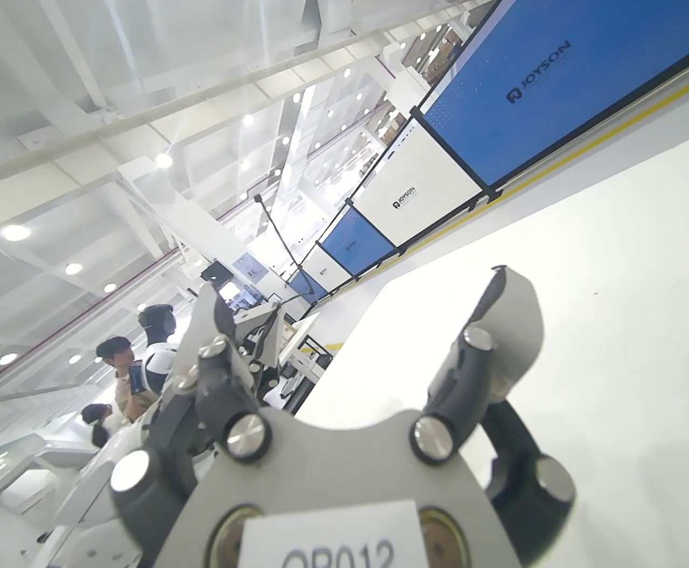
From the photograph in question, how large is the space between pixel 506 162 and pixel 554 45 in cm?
74.4

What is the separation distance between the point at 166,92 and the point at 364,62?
593.7cm

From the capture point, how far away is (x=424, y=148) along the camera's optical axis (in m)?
2.36

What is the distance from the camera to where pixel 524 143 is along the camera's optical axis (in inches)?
75.91

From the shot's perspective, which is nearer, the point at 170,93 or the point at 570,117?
the point at 570,117

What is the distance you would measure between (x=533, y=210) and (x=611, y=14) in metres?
1.07

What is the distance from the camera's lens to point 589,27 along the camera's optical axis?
1383 mm

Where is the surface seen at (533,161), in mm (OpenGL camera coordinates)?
(1503, 902, -1969)

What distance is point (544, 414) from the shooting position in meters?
0.20

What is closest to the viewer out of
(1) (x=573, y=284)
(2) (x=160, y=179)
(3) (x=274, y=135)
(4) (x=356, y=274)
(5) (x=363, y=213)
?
(1) (x=573, y=284)

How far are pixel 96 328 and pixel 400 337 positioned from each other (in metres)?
8.94

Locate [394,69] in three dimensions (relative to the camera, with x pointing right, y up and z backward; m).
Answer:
(1.514, 6.660, -7.911)

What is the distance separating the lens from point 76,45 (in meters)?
3.74

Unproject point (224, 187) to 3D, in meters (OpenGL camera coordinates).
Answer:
(-3.629, 2.499, -7.066)

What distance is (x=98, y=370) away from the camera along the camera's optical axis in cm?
658.1

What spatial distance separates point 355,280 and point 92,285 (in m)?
6.57

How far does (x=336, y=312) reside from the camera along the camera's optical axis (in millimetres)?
3848

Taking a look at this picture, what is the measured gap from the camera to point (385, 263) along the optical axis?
371.4 centimetres

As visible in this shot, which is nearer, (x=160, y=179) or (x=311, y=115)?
(x=160, y=179)

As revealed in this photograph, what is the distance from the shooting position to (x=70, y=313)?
5.76 m

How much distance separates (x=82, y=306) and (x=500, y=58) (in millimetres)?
9039

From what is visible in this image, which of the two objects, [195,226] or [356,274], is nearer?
[356,274]

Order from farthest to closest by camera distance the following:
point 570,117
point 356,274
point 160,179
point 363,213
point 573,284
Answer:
point 160,179 → point 356,274 → point 363,213 → point 570,117 → point 573,284
